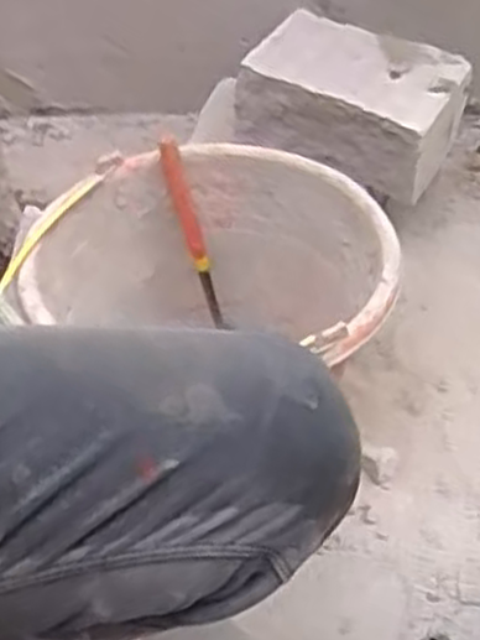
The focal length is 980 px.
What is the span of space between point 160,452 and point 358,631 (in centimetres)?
33.4

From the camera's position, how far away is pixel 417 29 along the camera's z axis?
1.129 meters

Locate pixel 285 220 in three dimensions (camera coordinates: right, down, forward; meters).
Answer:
(0.039, -0.084, 0.835)

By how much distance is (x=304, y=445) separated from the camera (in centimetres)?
45.4

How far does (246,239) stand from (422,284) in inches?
8.77

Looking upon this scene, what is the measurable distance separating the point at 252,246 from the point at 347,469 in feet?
1.386

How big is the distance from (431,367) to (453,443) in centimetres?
9.3

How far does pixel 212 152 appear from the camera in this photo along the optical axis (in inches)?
32.45

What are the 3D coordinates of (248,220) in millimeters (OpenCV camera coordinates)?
(7, -85, 850)

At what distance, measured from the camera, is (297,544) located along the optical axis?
460 mm

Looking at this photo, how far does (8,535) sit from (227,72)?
0.812 metres

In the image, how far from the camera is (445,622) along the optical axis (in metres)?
0.715

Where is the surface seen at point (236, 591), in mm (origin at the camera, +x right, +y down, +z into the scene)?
(-1, 131, 470)

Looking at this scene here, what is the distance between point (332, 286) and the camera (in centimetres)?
83.5

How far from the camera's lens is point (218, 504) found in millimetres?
443

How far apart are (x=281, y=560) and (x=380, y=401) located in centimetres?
42.9

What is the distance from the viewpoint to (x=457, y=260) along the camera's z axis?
1.010 meters

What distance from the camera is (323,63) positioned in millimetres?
940
